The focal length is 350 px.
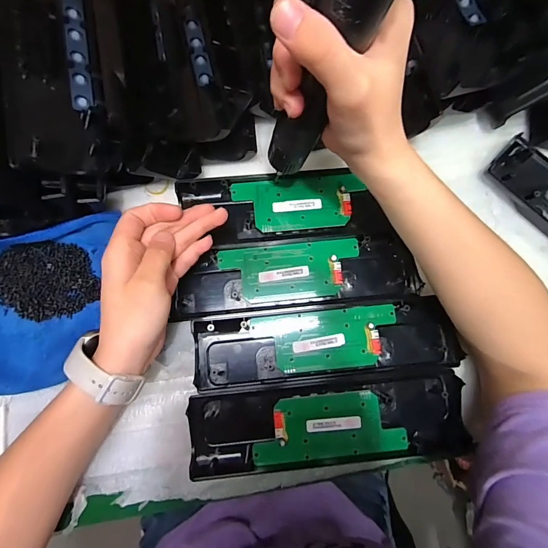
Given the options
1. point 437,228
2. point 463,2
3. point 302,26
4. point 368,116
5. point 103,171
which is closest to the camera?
point 302,26

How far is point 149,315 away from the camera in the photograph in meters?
0.24

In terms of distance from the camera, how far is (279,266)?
1.115 ft

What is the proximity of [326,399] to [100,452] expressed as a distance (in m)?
0.21

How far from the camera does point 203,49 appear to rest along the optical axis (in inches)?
14.15

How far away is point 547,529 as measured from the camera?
0.20 meters

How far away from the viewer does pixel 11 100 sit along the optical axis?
27.9 centimetres

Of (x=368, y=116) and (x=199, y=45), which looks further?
(x=199, y=45)

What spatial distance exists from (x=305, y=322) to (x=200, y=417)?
0.13 metres

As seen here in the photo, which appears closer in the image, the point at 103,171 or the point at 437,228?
the point at 437,228

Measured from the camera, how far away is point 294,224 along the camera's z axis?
348 mm

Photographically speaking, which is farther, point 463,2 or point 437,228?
point 463,2

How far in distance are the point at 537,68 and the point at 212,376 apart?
419mm

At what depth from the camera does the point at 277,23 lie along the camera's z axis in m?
0.17

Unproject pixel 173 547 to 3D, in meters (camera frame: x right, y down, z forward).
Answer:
(-0.121, 0.327, 0.414)

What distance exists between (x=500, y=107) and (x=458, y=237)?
0.659 feet

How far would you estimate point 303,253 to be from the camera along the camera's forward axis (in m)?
0.34

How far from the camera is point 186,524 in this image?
1.425 feet

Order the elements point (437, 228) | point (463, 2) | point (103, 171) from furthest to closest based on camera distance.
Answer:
point (463, 2) > point (103, 171) > point (437, 228)

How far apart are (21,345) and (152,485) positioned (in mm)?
177

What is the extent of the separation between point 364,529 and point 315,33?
0.49 metres

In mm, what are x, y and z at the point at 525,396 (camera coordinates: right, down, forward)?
(184, 90, 254)

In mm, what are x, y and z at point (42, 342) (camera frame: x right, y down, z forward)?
(-220, 65, 329)
